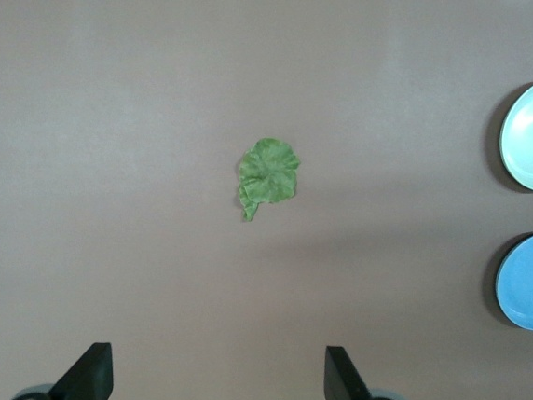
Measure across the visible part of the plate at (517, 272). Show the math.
Real size ≈ 15.5 cm
Edge pixels: (516, 245), (516, 324)
Size in the image = 324 − 245 = 79 px
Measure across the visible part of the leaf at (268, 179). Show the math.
Real size ≈ 9.9 cm
Edge pixels: (240, 178), (296, 180)
Size in the image = √((296 − 240)² + (180 − 178)²) = 56 px
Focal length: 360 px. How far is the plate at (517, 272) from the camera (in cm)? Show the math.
Distance from the camera = focal length × real size ÷ size in the image = 360 × 15.5 ÷ 79 = 70.6 cm
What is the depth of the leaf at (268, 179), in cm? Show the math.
Distance from the camera = focal length × real size ÷ size in the image = 360 × 9.9 ÷ 56 = 63.6 cm
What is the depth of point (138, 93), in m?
0.609
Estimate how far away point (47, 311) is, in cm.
67.2
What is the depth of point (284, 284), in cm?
68.0
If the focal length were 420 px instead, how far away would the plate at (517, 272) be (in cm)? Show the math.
Distance from the camera = focal length × real size ÷ size in the image = 420 × 15.5 ÷ 79 = 82.4 cm
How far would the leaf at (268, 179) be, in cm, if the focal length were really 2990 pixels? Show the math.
Distance from the camera = focal length × real size ÷ size in the image = 2990 × 9.9 ÷ 56 = 528.6 cm
